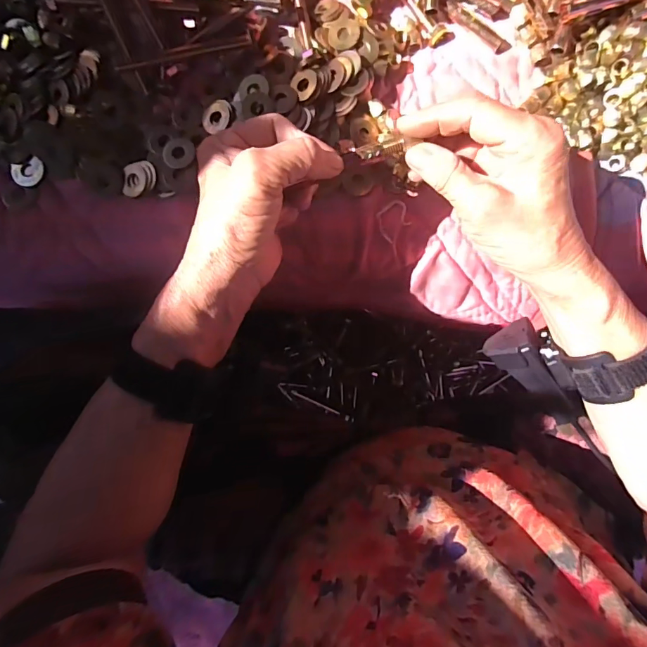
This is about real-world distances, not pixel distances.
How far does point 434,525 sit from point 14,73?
0.457 m

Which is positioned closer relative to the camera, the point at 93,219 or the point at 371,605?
the point at 371,605

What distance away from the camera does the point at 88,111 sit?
0.311m

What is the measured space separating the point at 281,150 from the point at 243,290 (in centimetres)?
8.5

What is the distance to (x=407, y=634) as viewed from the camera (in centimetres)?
23.0

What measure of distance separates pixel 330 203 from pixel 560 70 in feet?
0.673

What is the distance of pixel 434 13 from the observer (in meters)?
0.299

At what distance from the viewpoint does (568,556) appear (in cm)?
24.5

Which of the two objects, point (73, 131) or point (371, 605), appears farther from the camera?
point (73, 131)

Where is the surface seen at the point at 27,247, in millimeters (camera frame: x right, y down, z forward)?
(-221, -58, 315)

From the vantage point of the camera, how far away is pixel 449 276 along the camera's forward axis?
0.333 metres

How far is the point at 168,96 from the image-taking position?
0.319 m

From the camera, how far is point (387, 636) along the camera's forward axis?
0.230 metres

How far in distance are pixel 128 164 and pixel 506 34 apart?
315 millimetres

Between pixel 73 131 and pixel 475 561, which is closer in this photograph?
pixel 475 561

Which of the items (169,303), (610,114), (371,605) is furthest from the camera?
(610,114)

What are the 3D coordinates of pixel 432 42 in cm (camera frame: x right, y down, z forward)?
(8.8, -22.6, 31.2)

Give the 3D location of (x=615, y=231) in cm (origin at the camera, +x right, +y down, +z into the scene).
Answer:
(23.3, -7.4, 31.0)

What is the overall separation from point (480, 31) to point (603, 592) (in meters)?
0.382

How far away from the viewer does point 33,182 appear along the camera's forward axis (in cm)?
31.7

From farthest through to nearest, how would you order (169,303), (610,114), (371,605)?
(610,114) → (371,605) → (169,303)

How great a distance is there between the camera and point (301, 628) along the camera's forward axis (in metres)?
0.246

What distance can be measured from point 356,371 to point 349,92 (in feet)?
1.465
